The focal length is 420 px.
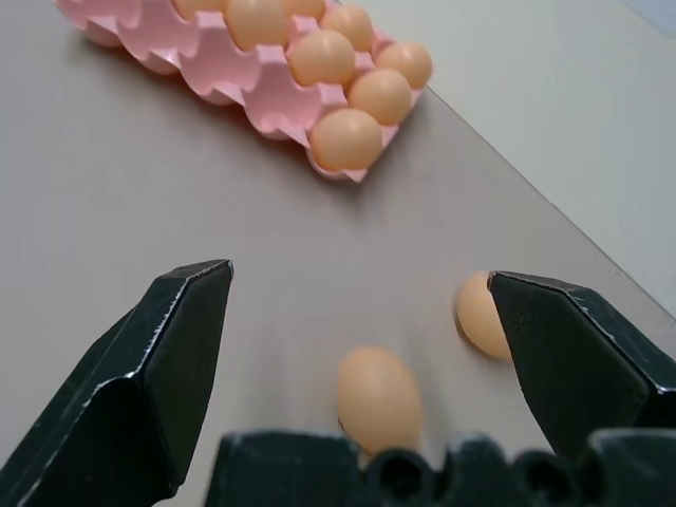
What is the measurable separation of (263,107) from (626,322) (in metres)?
0.234

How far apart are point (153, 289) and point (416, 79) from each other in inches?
10.56

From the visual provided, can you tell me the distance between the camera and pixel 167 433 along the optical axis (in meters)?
0.062

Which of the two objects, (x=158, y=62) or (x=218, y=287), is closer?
(x=218, y=287)

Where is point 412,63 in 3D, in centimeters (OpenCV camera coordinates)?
(5.5, -13.1, 28.9)

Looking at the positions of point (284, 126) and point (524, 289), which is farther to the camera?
point (284, 126)

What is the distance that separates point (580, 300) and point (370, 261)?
171mm

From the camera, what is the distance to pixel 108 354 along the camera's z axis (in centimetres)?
6.0

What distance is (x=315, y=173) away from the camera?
0.269 m

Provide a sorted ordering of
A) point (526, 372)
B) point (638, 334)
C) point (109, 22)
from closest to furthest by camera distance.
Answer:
point (638, 334)
point (526, 372)
point (109, 22)

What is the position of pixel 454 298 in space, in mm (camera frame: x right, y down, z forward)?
(71, 27, 243)

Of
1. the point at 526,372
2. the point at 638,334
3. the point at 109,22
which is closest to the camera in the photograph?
the point at 638,334

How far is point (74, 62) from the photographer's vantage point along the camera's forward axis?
0.864 ft

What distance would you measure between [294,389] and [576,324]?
145mm

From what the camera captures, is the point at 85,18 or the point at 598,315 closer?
the point at 598,315

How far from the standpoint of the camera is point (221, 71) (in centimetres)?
26.2

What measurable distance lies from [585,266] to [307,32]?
250 mm

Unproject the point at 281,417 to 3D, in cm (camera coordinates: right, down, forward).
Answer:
(-2.3, 7.4, 18.4)

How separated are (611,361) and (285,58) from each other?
0.826ft

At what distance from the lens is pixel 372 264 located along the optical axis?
0.241 m

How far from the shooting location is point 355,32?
28.8cm

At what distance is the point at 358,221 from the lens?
256 millimetres

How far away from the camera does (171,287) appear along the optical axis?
0.238 feet
